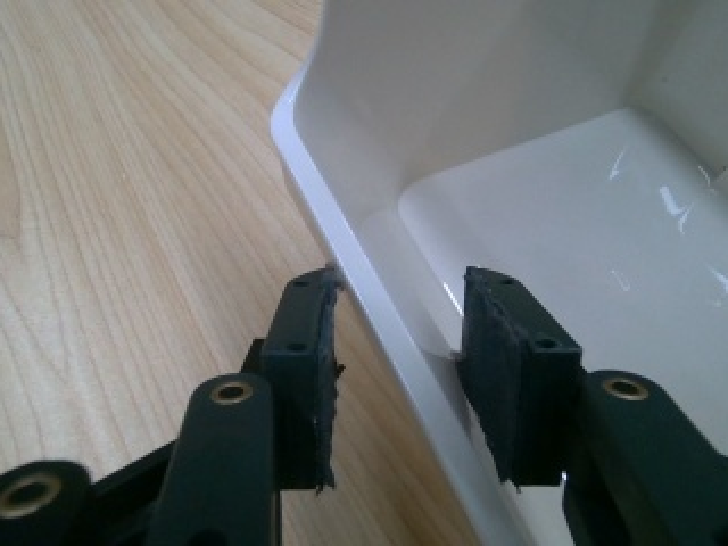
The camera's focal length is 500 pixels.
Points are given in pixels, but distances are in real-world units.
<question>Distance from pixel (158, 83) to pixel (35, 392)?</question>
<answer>About 12.4 cm.</answer>
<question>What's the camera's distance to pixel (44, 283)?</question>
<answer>14.7 cm or so.</answer>
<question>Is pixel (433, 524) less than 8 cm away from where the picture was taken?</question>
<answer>nope</answer>
